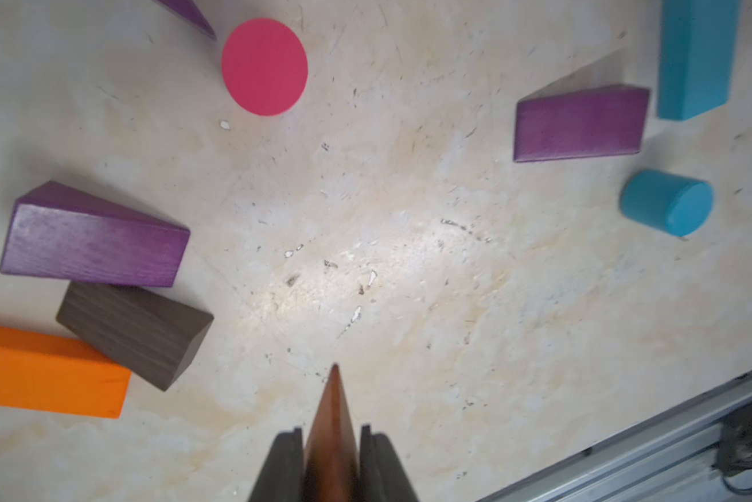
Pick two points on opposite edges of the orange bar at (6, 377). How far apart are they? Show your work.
Physical size ≈ 3.2 cm
Opposite edges: (3, 405), (12, 329)
Size in the image = √((12 − 3)² + (405 − 329)²) = 77 px
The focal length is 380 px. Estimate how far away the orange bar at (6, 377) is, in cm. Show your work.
Depth = focal length × physical size / size in the image = 380 × 3.2 / 77 = 15.8 cm
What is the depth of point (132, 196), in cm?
16.6
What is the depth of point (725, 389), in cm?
32.2
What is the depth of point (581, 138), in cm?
18.7
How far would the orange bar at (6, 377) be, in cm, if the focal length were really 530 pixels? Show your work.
Depth = focal length × physical size / size in the image = 530 × 3.2 / 77 = 22.0 cm
